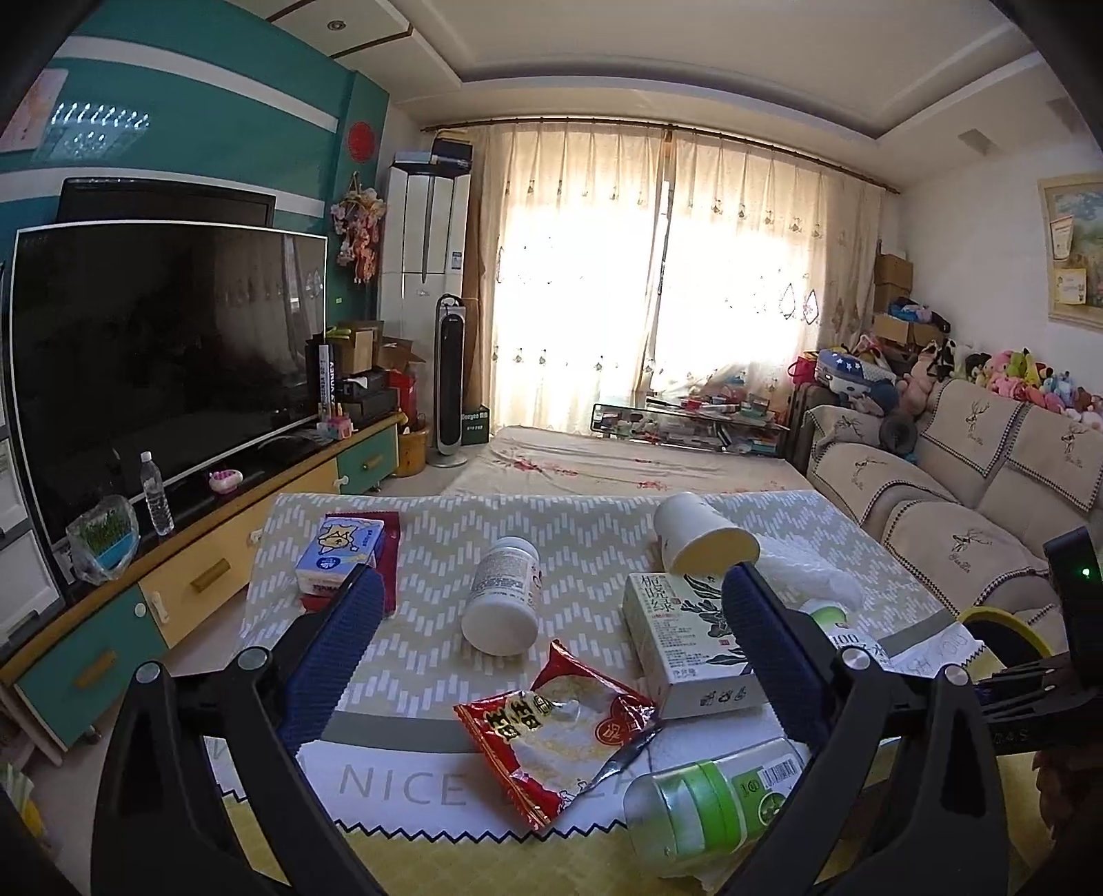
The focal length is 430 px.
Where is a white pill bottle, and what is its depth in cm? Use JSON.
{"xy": [504, 597], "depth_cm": 23.7}
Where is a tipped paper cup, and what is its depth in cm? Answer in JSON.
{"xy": [700, 535], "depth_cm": 29.2}
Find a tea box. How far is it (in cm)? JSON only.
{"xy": [690, 642], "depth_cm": 21.6}
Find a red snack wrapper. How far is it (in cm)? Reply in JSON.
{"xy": [559, 731], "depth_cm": 18.2}
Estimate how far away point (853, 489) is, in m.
1.510
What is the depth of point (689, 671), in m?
0.192
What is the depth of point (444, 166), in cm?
205.9
